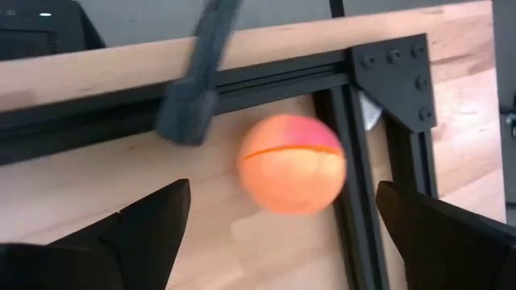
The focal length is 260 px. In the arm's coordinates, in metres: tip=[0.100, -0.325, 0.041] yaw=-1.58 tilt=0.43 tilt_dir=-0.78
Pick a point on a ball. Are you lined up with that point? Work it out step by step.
Ball: at (291, 165)
Where the gripper would land: (272, 187)
Error right in the image ≈ 0.008 m
Error up in the image ≈ 0.010 m
Image right, in the arm's axes = (cos(yaw), sin(yaw)) = (cos(-1.58), sin(-1.58)) = (-0.009, -1.000)
Image up, in the arm's axes = (-sin(yaw), cos(yaw)) = (1.000, -0.009)
Move = error right * image right + error up * image up = 0.008 * (-0.009, -1.000) + 0.010 * (1.000, -0.009) = (0.010, -0.008) m
New position = tip + move = (0.100, -0.325) + (0.010, -0.008) = (0.110, -0.333) m
Distance to move = sqrt(0.010^2 + (-0.008)^2) = 0.013 m
Lined up (within 0.02 m)? 0.013 < 0.02, so yes
